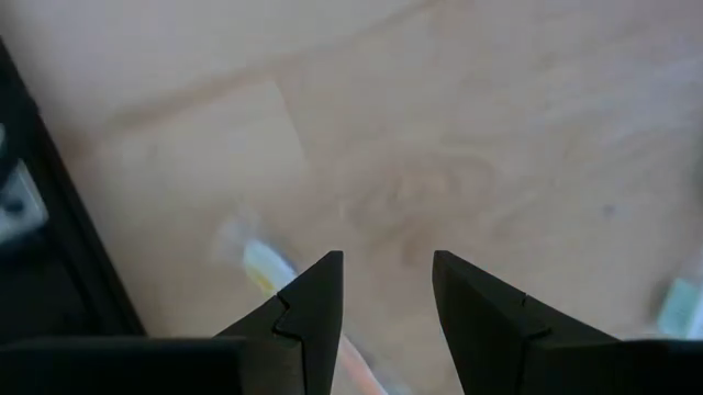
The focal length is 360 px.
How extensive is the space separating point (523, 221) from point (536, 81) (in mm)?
69

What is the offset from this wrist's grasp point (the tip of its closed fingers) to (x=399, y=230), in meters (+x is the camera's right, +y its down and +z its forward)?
(0.013, -0.003, 0.076)

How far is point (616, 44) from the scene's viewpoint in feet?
0.550

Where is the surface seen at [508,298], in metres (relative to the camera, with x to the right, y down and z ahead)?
(0.031, 0.020, 0.072)

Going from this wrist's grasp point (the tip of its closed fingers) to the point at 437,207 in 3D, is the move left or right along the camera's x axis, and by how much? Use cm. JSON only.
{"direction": "right", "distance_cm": 3.3}

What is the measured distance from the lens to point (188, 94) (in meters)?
0.179

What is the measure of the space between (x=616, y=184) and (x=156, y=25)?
243 millimetres

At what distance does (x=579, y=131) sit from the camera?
0.572 ft

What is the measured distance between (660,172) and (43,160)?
0.308 meters

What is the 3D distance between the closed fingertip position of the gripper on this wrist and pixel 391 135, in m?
0.086

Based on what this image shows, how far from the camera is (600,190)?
0.178 metres

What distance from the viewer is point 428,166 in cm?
18.0

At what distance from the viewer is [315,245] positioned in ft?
0.617

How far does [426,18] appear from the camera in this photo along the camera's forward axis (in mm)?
169

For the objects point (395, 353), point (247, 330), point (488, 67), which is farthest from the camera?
point (395, 353)

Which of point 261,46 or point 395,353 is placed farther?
point 395,353

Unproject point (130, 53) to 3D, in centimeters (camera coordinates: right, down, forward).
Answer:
(-11.2, -7.4, 17.6)

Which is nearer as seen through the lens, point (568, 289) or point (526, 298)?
point (526, 298)

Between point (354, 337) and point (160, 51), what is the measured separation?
0.179m

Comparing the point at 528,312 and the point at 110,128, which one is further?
the point at 110,128

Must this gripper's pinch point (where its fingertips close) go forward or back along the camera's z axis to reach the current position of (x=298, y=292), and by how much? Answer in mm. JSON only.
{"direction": "back", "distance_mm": 33}

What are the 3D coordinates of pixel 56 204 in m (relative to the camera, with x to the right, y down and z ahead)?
(-0.148, 0.002, 0.175)

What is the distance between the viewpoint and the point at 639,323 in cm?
18.8

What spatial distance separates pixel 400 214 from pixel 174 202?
119 mm

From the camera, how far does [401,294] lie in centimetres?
19.1

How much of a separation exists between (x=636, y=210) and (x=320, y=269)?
0.580 feet

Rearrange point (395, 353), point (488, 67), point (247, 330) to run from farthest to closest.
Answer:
1. point (395, 353)
2. point (488, 67)
3. point (247, 330)
